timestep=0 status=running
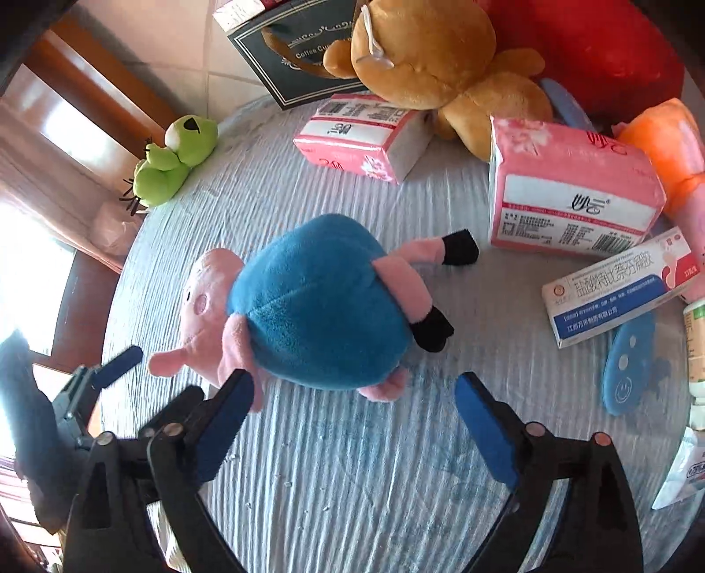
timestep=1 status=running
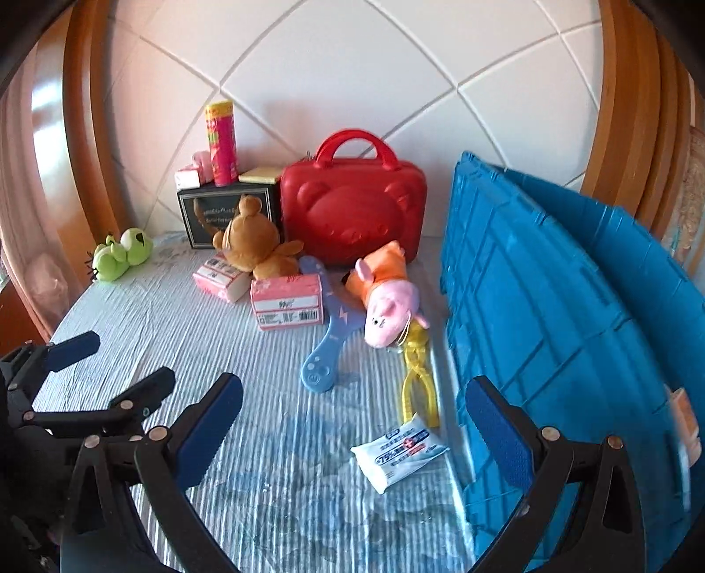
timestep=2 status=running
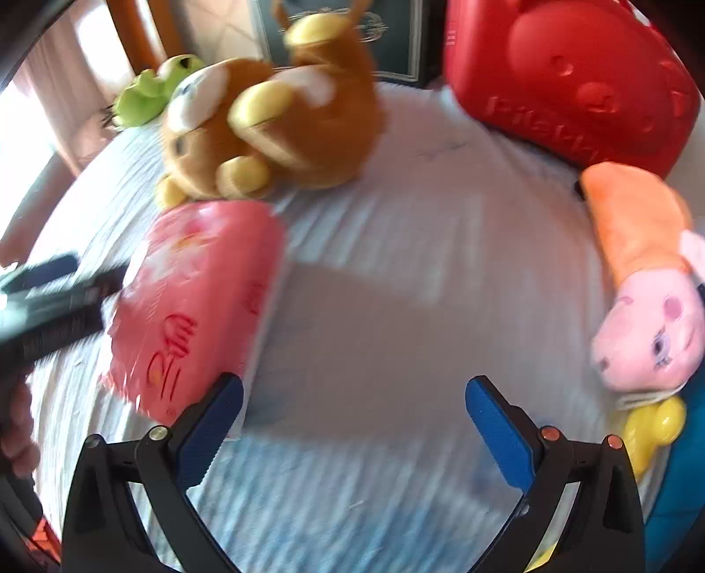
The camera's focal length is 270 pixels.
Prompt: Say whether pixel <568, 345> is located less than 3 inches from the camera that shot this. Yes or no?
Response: No.

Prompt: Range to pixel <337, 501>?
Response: The distance between the lens and pixel <337, 501> is 4.4 inches.

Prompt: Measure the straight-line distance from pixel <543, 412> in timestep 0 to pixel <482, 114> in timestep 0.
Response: In the real scene, pixel <543, 412> in timestep 0 and pixel <482, 114> in timestep 0 are separated by 7.4 inches, point to point.

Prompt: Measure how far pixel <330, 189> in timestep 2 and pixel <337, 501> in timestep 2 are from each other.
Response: The real-world distance between pixel <330, 189> in timestep 2 and pixel <337, 501> in timestep 2 is approximately 8.1 inches.

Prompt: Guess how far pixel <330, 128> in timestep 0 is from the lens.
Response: The estimated depth of pixel <330, 128> in timestep 0 from the camera is 8.0 inches.

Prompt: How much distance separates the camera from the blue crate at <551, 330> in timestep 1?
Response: The picture puts the blue crate at <551, 330> in timestep 1 at a depth of 5.3 inches.

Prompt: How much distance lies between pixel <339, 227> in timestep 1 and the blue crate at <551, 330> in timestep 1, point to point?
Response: The 3D distance between pixel <339, 227> in timestep 1 and the blue crate at <551, 330> in timestep 1 comes to 16.4 inches.

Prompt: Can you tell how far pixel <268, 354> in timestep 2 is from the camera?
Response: Pixel <268, 354> in timestep 2 appears at a camera distance of 5.7 inches.

